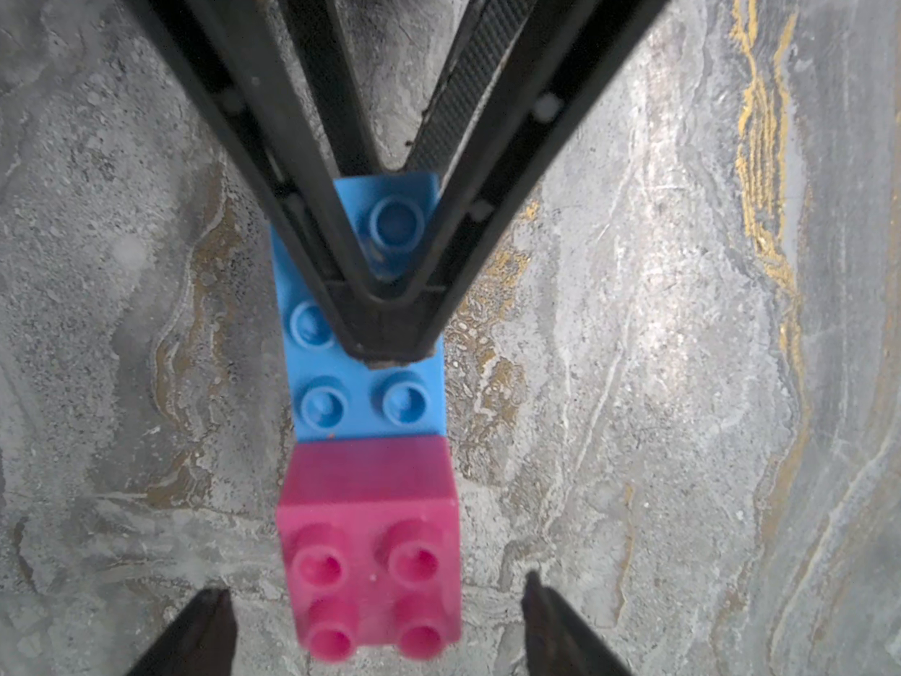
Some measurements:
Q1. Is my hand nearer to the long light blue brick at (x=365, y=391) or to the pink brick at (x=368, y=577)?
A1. The pink brick.

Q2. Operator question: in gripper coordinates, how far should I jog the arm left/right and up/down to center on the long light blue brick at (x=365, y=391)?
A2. 0.3 cm left and 3.9 cm up.

